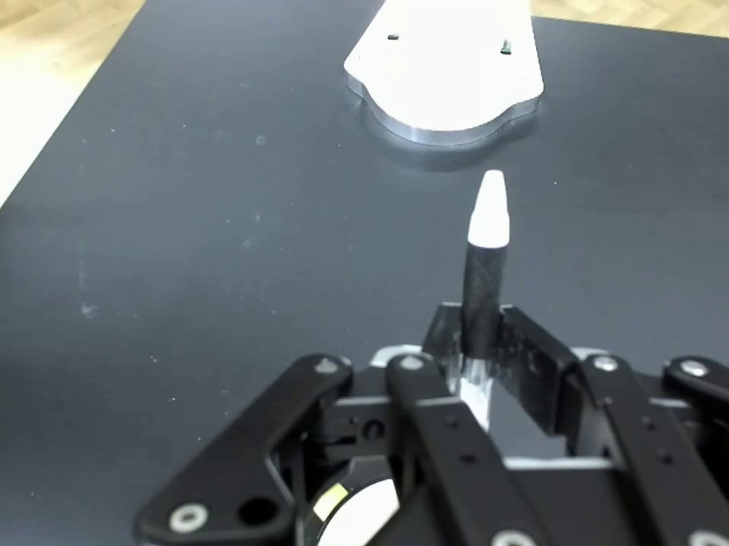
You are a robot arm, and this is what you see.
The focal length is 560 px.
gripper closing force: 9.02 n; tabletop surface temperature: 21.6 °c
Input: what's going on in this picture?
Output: a black robot gripper is holding a dark, pen-like object with a white tip above a dark tabletop, with a flat white plate lying further back.
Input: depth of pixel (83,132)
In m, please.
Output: 0.527 m.
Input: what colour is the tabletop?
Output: dark grey, almost black
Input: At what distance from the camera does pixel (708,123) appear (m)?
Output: 0.514 m.
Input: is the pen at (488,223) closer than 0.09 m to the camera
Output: No.
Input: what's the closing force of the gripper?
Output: the gripper's closing force is 9.02 n.
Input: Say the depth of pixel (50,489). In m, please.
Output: 0.359 m.
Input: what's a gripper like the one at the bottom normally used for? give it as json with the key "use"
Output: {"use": "grasping and holding objects"}
